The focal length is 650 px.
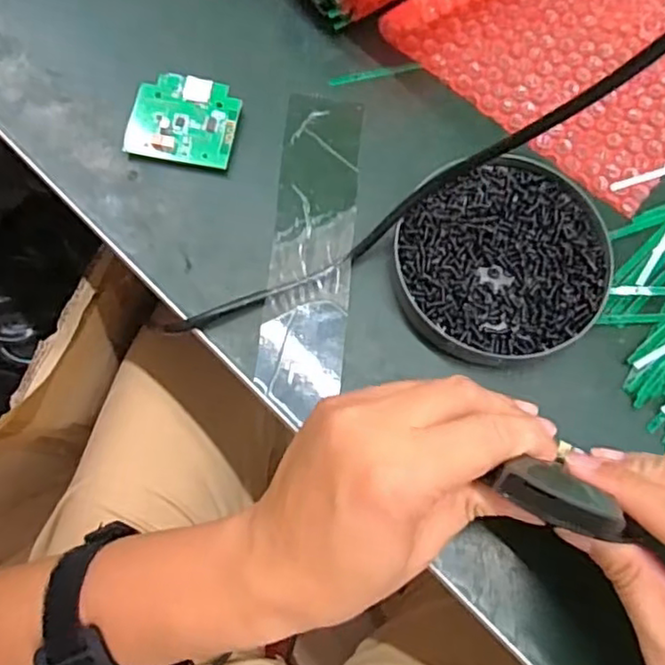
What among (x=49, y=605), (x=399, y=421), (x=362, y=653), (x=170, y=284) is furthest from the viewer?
(x=362, y=653)

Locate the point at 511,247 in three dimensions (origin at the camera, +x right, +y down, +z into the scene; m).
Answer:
(0.096, -0.046, 0.349)

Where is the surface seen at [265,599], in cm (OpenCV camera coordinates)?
(-2.7, 10.8, 26.4)

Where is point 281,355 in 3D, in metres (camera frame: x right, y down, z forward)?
(-0.027, 0.012, 0.341)

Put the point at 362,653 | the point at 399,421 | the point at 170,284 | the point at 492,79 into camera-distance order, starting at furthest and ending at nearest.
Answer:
1. the point at 362,653
2. the point at 492,79
3. the point at 170,284
4. the point at 399,421

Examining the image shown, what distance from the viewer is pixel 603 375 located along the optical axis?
348 mm

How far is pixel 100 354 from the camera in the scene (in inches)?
20.97

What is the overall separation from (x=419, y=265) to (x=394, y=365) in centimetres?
5.5

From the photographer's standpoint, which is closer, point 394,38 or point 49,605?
point 49,605

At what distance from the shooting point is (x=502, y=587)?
316 mm

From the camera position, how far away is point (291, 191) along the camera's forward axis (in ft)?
1.219

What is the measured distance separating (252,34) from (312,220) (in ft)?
0.452

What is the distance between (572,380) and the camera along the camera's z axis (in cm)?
34.9

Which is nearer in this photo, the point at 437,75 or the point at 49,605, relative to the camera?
the point at 49,605

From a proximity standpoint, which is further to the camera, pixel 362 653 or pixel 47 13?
pixel 362 653

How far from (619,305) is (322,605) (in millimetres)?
229

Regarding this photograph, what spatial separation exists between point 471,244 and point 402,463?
0.506 ft

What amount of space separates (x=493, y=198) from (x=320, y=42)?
0.497 ft

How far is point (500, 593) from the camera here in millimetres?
315

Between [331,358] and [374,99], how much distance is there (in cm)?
16.4

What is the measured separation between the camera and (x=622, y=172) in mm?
380

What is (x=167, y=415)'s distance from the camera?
481mm

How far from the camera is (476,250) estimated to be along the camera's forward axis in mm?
347
